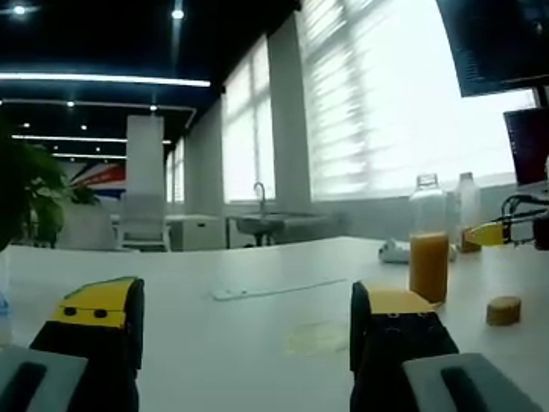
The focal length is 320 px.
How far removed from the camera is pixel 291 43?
2798 millimetres

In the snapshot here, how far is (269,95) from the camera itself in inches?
127.39

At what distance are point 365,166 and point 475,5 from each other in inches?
53.33

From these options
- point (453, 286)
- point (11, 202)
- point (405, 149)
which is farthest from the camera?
point (405, 149)

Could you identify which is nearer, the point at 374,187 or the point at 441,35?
the point at 441,35

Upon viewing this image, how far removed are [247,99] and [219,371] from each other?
3.854 metres

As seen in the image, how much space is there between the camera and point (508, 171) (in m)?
1.153

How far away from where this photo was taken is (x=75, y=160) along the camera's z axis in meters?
4.727

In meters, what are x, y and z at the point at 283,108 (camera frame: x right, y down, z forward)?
(0.096, -0.932, 3.000)

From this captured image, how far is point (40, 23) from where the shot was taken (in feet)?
8.016

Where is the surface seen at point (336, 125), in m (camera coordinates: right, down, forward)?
(0.469, -0.582, 2.298)

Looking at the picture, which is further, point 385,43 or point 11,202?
point 385,43

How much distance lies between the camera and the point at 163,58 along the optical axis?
368.1 cm

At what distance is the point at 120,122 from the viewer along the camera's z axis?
4.972 meters

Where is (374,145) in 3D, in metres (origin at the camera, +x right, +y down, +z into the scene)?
(0.649, -0.369, 1.971)

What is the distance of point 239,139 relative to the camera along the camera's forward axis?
4131 mm

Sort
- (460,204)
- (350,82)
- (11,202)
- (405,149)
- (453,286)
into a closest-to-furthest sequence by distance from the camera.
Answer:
(11,202)
(453,286)
(460,204)
(405,149)
(350,82)

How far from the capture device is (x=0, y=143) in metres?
0.357

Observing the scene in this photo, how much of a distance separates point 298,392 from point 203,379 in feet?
0.335

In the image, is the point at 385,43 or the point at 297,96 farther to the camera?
the point at 297,96

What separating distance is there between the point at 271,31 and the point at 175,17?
1082mm

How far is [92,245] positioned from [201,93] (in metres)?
3.376

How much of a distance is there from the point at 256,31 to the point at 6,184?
3.645m
